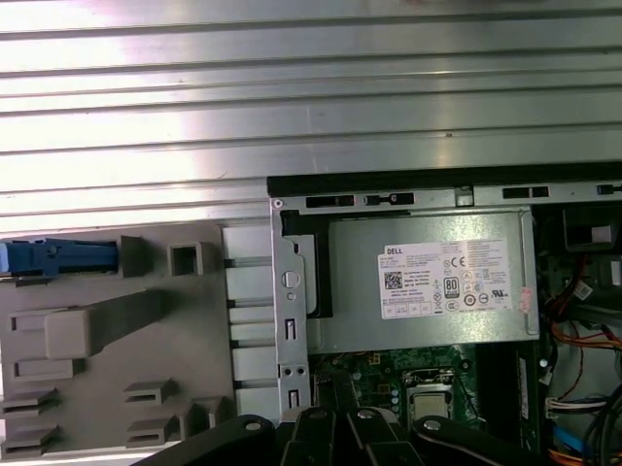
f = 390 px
the camera and point (187, 225) more than 90 centimetres apart?
Answer:
nope
From the camera, how far is point (205, 165) (cm)? Leave out the unit.
Answer:
38.1
Find the depth of point (51, 48). (Unit: cm) Leave out the unit.
Answer:
38.1
